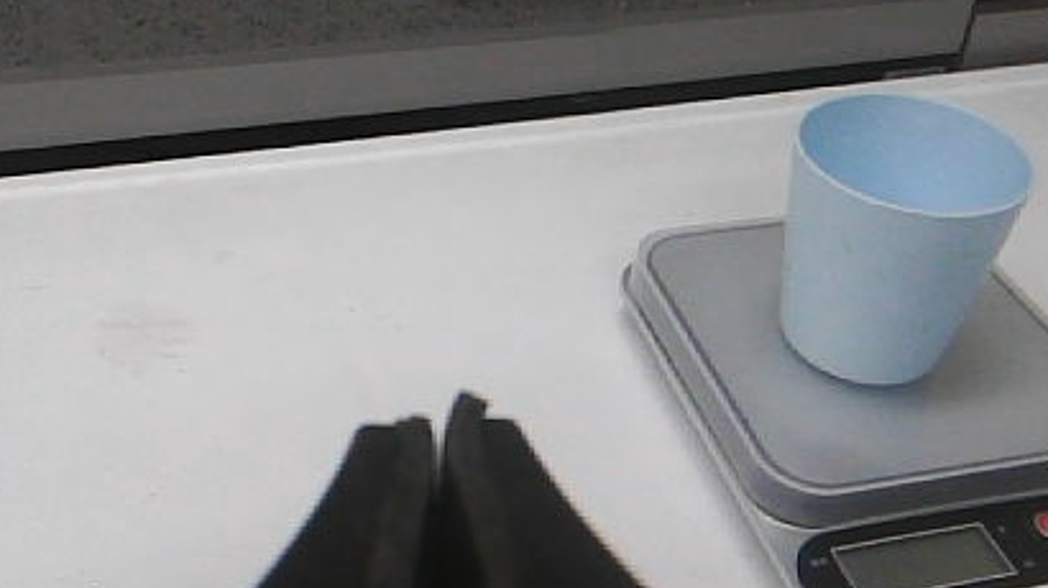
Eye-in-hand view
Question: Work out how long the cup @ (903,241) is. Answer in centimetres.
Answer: 10.3 centimetres

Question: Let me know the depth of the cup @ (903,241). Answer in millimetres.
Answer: 394 millimetres

